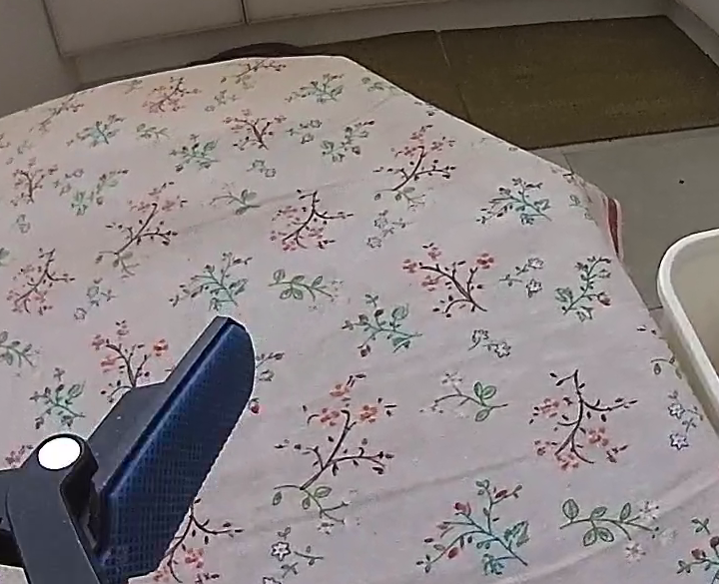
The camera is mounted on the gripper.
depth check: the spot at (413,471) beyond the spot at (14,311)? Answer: no
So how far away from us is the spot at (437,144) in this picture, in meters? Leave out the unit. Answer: 0.441
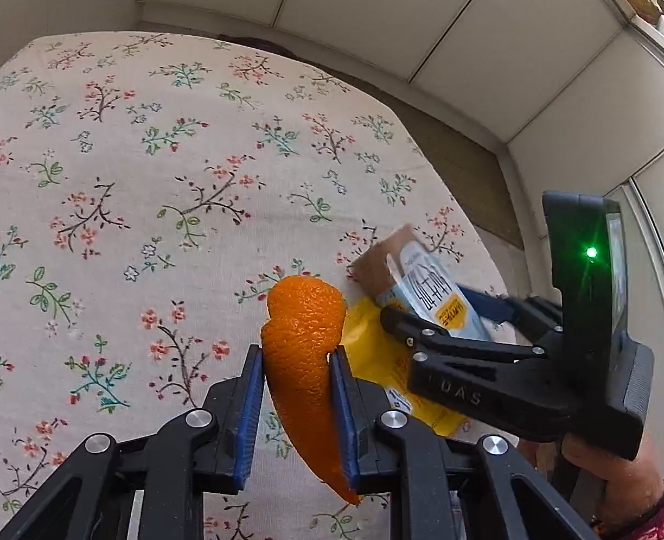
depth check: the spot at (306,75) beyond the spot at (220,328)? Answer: yes
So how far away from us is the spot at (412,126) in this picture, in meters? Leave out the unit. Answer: 0.861
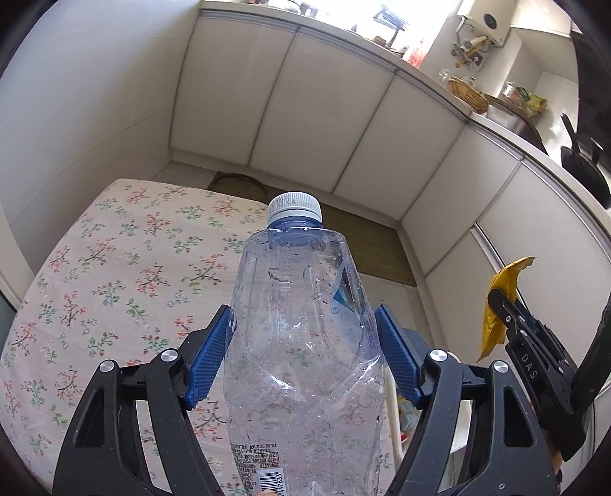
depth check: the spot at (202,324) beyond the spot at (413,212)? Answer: no
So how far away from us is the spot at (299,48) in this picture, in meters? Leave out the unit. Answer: 0.612
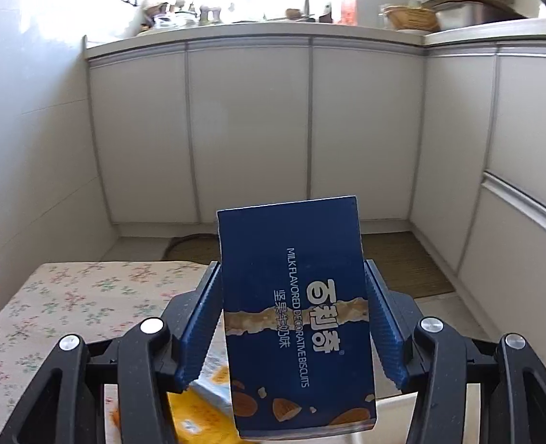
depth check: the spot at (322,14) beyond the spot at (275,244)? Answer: yes
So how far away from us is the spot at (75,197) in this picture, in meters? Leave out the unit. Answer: 0.869
